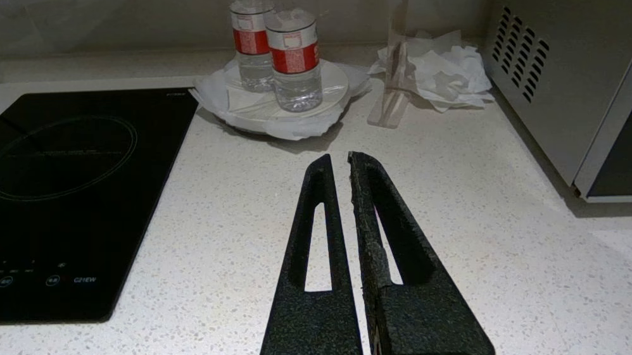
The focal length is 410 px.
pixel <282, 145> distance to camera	22.2 inches
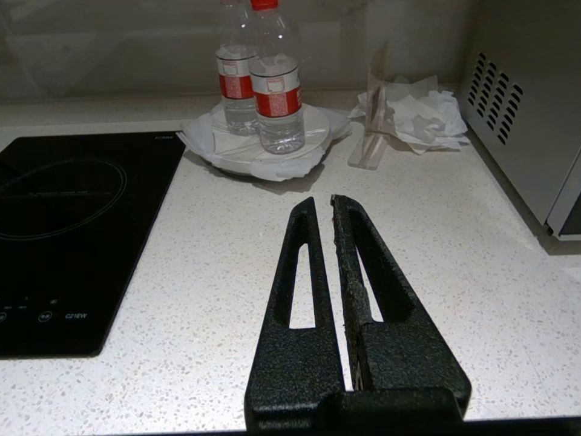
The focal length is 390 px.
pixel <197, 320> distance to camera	15.5 inches
